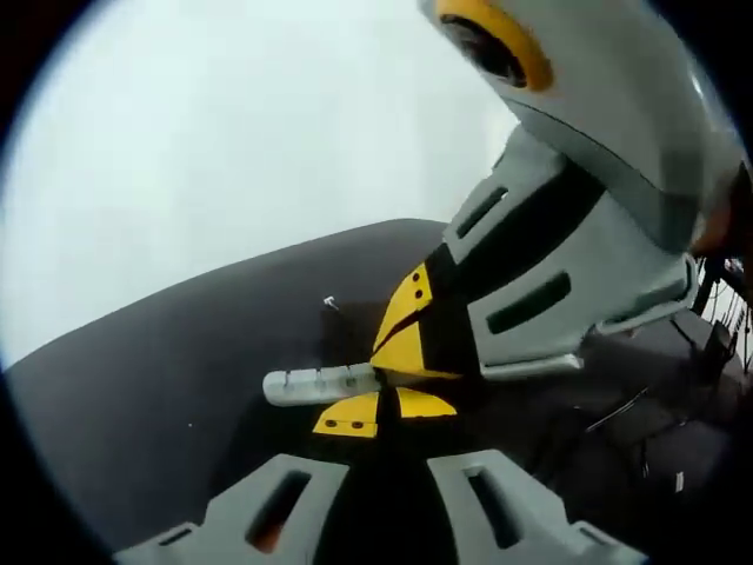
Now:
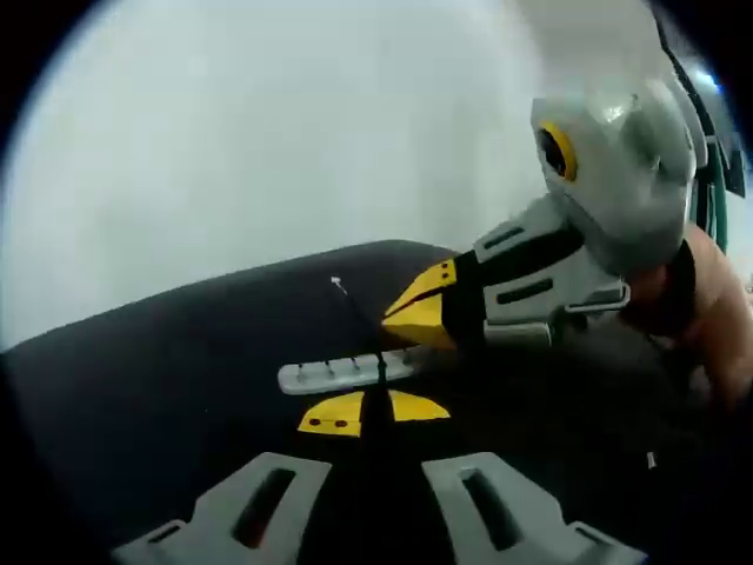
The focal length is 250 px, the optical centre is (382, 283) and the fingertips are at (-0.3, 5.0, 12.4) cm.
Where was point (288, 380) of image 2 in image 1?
[276, 390]
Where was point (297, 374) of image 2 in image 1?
[284, 384]
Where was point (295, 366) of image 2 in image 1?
[283, 374]
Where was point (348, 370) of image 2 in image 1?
[341, 380]
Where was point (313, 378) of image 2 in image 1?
[302, 388]
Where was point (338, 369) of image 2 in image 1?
[330, 378]
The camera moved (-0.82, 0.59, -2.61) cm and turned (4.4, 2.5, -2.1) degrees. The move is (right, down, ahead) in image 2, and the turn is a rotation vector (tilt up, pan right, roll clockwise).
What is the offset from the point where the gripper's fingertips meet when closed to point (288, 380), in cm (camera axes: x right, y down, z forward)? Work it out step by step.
In image 1: (276, 390)
Lens distortion: too large to triangulate
Depth by eye: about 13.4 cm
Right of the camera: about -5.6 cm
Down from the camera: about 5.8 cm
Offset = (right, down, depth) - fingertips = (-5.6, 5.8, 13.4) - (-0.3, 5.0, 12.4) = (-5.3, 0.8, 1.0) cm
Is that point where the fingertips would close? no
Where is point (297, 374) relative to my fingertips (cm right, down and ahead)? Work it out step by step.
In image 1: (284, 384)
Lens distortion: too large to triangulate
Depth by eye: about 13.7 cm
Right of the camera: about -5.1 cm
Down from the camera: about 5.5 cm
Offset = (right, down, depth) - fingertips = (-5.1, 5.5, 13.7) - (-0.3, 5.0, 12.4) = (-4.8, 0.5, 1.3) cm
Is that point where the fingertips would close? maybe
